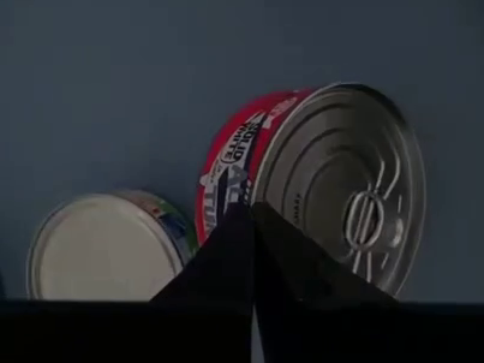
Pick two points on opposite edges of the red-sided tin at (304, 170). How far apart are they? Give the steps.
True size ≈ 8.1 cm
Edge pixels: (212, 146), (424, 202)
Apparent size = √((424 − 212)² + (202 − 146)²) = 219 px
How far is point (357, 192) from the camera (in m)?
0.129
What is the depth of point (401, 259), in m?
0.138
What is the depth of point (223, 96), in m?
0.195
